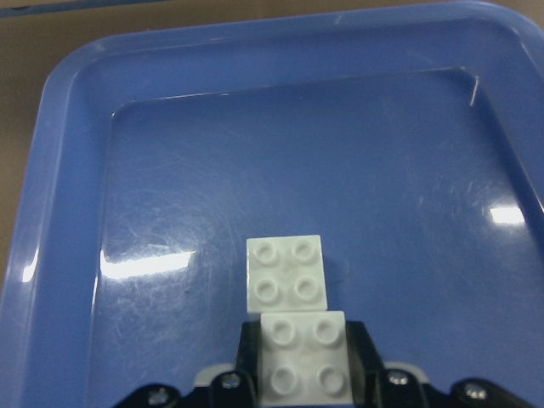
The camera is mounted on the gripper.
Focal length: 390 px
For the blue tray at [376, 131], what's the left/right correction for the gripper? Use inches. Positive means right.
1.8

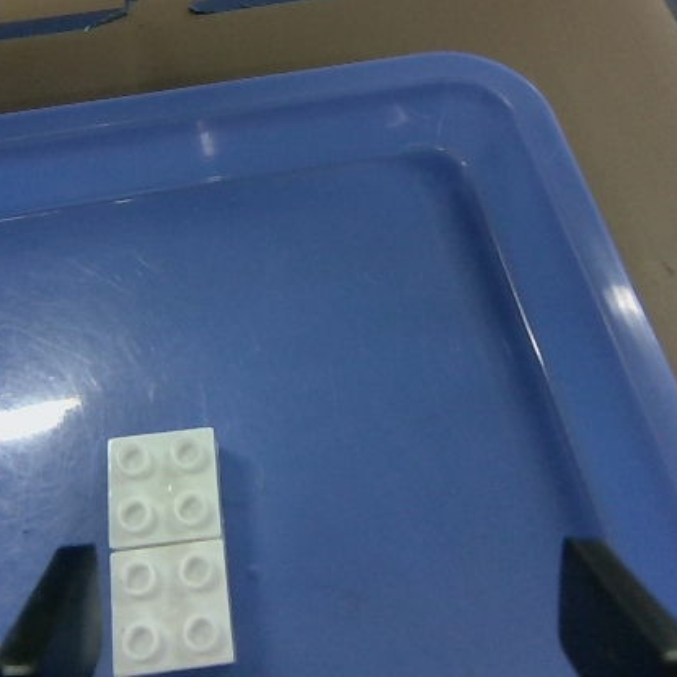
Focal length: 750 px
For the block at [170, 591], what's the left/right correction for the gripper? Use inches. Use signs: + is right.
-1.5

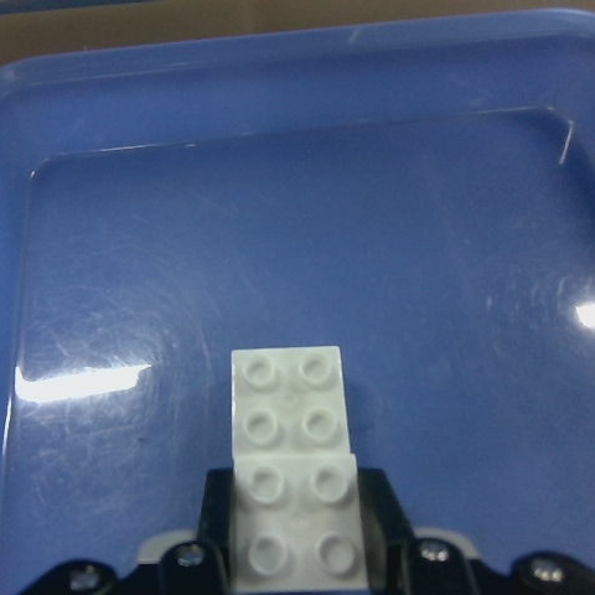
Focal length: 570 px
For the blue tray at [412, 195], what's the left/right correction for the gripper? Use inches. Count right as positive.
1.9

